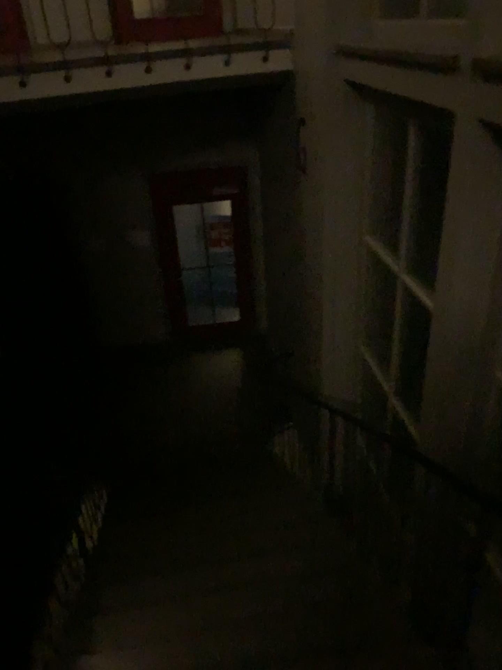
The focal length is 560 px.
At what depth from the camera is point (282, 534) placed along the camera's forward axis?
11.4 feet

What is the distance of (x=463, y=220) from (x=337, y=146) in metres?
1.75

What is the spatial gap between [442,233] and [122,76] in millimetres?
2830

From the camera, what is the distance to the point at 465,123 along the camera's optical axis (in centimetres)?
188

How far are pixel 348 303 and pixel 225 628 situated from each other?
2.28 m

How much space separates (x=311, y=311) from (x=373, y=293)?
109 centimetres

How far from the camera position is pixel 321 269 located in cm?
422

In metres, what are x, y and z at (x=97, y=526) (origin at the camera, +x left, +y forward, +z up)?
(1.10, 3.98, -1.42)

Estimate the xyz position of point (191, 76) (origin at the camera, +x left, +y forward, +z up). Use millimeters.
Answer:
(436, 4102, 1858)

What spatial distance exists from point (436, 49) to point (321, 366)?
2904mm

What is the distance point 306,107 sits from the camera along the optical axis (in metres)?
3.82

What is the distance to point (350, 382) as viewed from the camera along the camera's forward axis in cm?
432

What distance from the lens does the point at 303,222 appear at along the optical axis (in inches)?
172

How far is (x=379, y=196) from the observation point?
361 centimetres

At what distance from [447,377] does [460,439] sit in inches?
12.2

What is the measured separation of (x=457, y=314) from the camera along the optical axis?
2.26 metres

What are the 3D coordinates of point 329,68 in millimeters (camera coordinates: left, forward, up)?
(-462, 3225, 1507)

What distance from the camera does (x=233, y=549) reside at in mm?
3352
